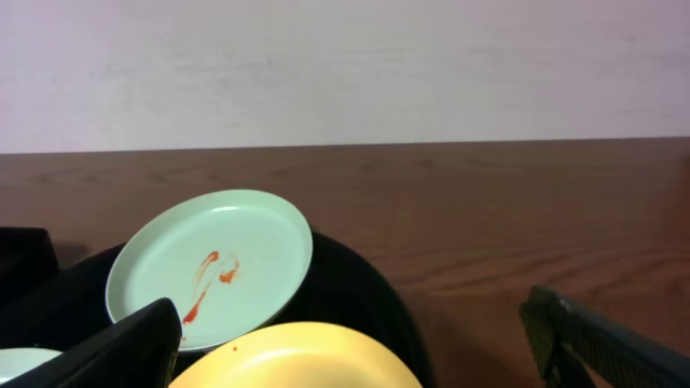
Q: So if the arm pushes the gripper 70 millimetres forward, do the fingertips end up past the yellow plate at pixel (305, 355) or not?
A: no
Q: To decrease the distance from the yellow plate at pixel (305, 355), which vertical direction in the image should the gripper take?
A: down
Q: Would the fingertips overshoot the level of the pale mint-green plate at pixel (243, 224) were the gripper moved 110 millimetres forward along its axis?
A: no
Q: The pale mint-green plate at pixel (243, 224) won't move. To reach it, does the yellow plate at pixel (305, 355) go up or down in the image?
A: up
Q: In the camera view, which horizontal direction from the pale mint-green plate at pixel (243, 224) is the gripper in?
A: right
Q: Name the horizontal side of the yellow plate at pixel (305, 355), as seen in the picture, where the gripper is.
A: right
